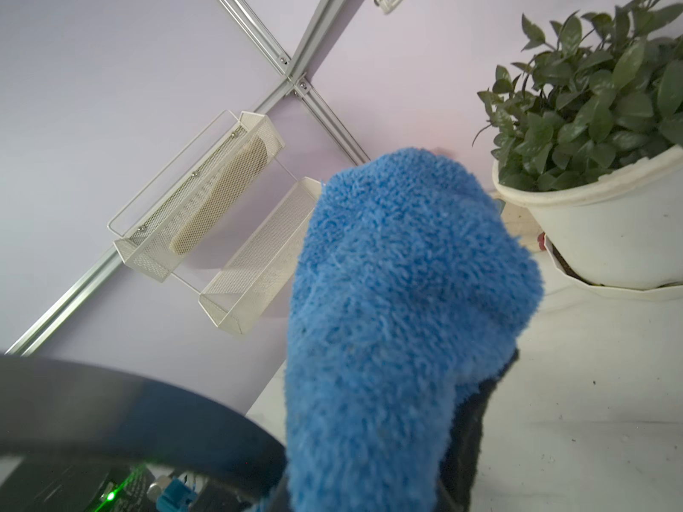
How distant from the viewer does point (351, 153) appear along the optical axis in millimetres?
742

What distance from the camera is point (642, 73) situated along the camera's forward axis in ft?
0.578

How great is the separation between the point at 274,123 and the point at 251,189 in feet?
0.509

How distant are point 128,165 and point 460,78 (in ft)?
2.009

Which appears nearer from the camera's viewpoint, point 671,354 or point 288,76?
point 671,354

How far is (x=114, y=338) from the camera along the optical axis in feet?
1.930

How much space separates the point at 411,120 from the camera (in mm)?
547

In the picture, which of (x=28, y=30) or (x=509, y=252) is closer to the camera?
(x=509, y=252)

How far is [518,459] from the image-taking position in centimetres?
24.5

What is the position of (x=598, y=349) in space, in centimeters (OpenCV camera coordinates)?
(23.2, 7.8, 24.8)

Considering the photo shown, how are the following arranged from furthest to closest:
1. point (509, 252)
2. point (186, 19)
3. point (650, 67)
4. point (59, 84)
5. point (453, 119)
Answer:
point (186, 19), point (59, 84), point (453, 119), point (650, 67), point (509, 252)

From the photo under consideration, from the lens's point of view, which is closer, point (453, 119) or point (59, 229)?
point (453, 119)

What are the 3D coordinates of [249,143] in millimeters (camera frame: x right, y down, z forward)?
(-163, -188, 517)

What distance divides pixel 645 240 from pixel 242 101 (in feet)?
2.272

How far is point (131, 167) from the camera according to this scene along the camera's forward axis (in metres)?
0.573

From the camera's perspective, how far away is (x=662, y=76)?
0.164m

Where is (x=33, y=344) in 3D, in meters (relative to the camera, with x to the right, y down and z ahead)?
(-0.538, 0.145, 0.534)

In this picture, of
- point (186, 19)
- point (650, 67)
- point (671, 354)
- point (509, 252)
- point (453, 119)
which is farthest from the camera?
point (186, 19)

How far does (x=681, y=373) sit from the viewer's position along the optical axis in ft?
0.663

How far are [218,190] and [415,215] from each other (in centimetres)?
51.2

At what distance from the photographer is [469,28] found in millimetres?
352

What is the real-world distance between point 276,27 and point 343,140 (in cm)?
25.5

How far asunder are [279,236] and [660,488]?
0.620m
